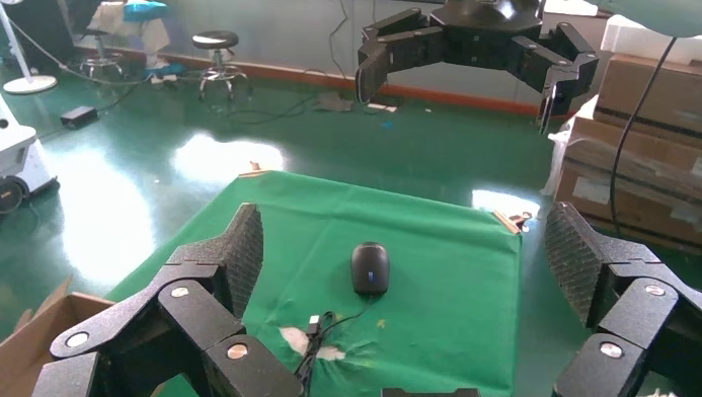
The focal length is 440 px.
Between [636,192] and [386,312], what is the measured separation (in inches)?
66.57

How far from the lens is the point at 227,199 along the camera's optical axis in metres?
0.874

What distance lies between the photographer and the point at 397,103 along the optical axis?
3313mm

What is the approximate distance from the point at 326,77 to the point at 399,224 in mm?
3019

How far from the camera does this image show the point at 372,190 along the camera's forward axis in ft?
2.956

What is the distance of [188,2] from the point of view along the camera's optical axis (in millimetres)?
3769

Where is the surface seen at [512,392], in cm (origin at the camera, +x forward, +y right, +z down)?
(54.0, 20.2, 24.3)

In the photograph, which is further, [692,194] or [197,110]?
[197,110]

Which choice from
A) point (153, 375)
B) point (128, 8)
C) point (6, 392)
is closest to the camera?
point (153, 375)

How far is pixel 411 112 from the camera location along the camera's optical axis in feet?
10.424

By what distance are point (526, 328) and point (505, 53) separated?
131.9cm

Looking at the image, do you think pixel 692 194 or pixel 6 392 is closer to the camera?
pixel 6 392

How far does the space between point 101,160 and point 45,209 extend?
0.498 metres

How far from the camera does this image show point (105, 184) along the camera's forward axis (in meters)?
2.510

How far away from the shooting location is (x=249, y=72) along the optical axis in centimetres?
387.7

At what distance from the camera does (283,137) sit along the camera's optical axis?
2.923 metres

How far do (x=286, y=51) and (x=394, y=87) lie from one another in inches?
37.92

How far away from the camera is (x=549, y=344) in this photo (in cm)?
137.0

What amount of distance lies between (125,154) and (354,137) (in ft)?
4.641

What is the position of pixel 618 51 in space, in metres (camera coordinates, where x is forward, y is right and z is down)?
(1.697, 1.080, -0.596)

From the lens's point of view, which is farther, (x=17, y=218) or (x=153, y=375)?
(x=17, y=218)

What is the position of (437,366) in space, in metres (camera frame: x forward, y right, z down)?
(0.568, 0.112, 0.218)

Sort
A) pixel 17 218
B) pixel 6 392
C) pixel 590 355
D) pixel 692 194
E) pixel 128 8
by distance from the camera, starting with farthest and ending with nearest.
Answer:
pixel 128 8
pixel 17 218
pixel 692 194
pixel 6 392
pixel 590 355
